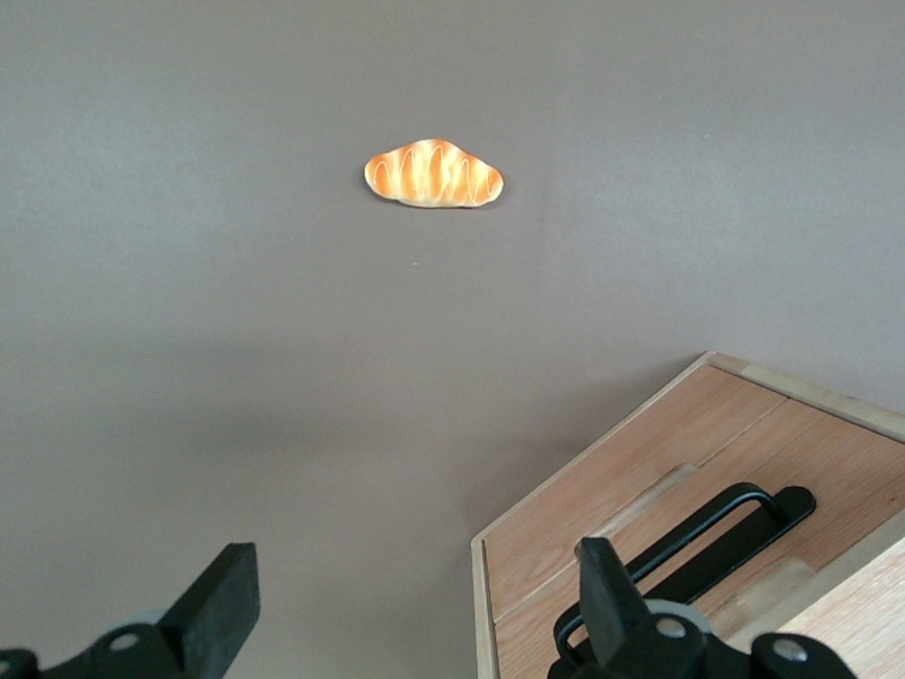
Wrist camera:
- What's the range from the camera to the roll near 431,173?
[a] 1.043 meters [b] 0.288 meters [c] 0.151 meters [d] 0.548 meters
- d
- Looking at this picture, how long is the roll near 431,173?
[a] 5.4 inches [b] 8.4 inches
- a
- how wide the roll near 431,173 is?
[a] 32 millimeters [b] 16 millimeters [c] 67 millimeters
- c
